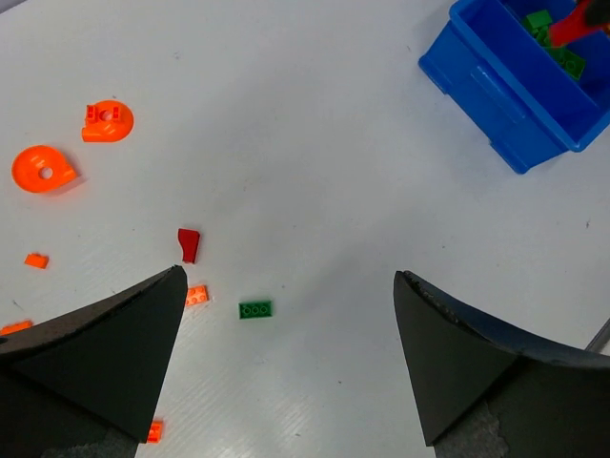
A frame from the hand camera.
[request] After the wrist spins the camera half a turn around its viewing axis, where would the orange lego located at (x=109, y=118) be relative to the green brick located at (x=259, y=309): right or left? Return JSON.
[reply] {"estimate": "right"}
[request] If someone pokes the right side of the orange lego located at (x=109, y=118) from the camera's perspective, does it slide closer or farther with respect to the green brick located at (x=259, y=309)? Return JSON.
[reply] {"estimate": "farther"}
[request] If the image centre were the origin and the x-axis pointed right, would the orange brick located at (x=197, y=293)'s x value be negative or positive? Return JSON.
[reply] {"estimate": "negative"}
